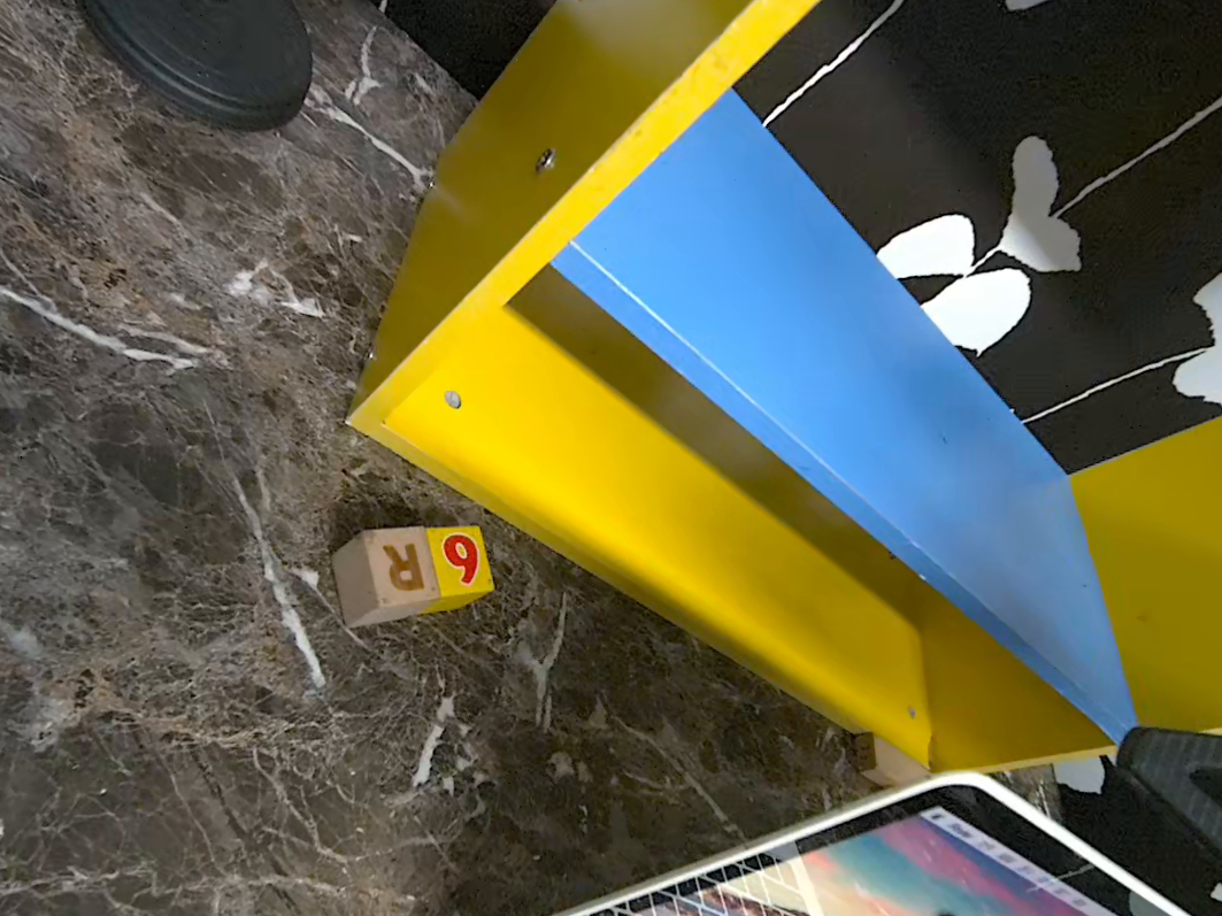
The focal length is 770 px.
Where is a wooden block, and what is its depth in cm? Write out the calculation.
Pixel: (386, 579)
Opposite edges: (336, 585), (431, 563)
Size in the image = sqrt((431 - 336)^2 + (585 - 563)^2) = 98 px
Real size ≈ 3.9 cm
Distance = focal length * real size / size in the image = 770 * 3.9 / 98 = 30.6 cm
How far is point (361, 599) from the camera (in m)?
0.306
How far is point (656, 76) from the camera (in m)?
0.223
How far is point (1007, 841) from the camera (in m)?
0.189
